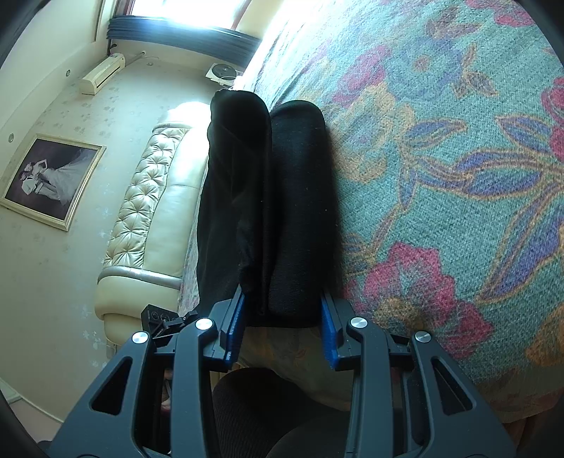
Operator: i need the depth for the padded cream headboard at <148, 211>
In inches, please. Answer in a sentence.
Robot: It's 48.9 in away.
Operator: Tell me how far into the scene the spot at <289, 57> sits, measured from the camera. In inches, please. Answer in a sentence.
Robot: I'd estimate 12.9 in.
Operator: How far away from the viewer does the spot at <443, 118> sit, in inches? Tell me briefly.
Robot: 2.7 in.
Operator: Note to self: check how much farther the pants at <282, 197> is from the camera than the bedspread at <441, 176>. In inches, please. Tell me briefly.
Robot: Close to 2.3 in.
Operator: Is the spot at <443, 191> less than 1.2 in out from the lens? Reply YES or NO.
Robot: NO
Operator: Ranking the spot at <316, 341> and the spot at <183, 87> by distance from the camera, which comes out farther? Answer in a sentence.
Robot: It would be the spot at <183, 87>.
